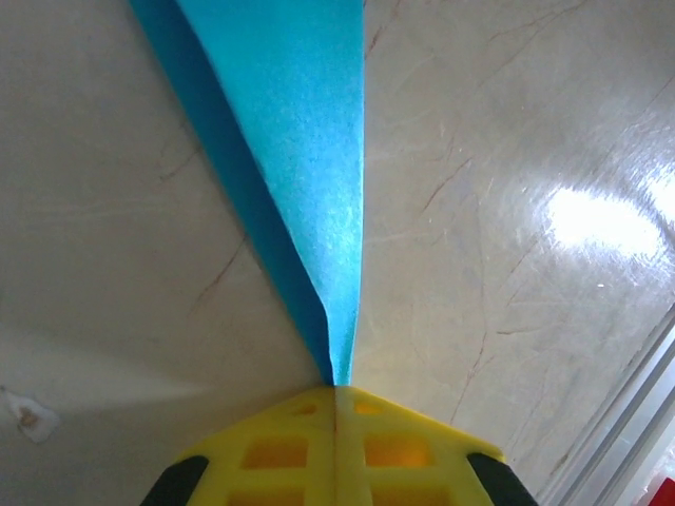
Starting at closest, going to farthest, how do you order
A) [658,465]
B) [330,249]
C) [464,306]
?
[330,249]
[464,306]
[658,465]

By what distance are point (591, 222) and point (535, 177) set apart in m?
0.04

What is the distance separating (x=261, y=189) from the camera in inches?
2.91

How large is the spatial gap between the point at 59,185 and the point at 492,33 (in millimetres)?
92

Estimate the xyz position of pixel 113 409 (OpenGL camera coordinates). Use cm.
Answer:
(-3.9, -2.8, -7.3)

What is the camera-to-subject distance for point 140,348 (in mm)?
72

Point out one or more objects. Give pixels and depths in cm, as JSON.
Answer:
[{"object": "paper", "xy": [301, 137], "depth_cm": 7.5}]

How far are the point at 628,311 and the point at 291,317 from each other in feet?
0.46

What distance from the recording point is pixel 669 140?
14.1 centimetres

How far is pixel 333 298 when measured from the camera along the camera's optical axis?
86 mm

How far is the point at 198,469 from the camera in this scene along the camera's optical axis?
0.06m

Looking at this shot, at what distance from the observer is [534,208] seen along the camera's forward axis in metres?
0.12

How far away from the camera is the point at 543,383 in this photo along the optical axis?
0.14 meters

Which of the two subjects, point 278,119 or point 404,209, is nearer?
point 278,119

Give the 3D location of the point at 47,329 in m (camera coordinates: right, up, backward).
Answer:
(-0.045, -0.012, -0.065)

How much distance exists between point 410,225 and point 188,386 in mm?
58

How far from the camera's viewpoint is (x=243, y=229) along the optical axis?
0.08 m

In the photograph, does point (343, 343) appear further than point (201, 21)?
Yes
